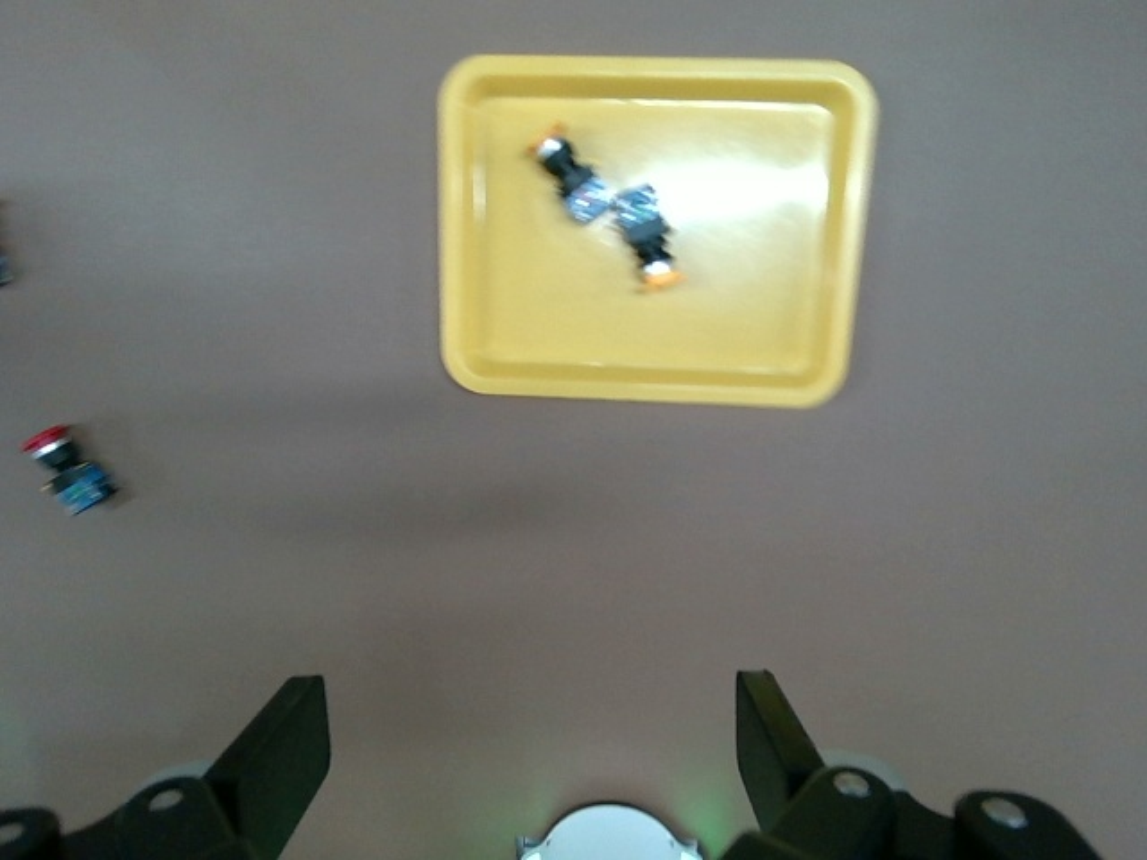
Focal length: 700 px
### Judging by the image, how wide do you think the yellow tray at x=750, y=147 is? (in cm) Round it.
Roughly 34 cm

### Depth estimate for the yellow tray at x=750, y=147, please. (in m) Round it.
Roughly 0.55 m

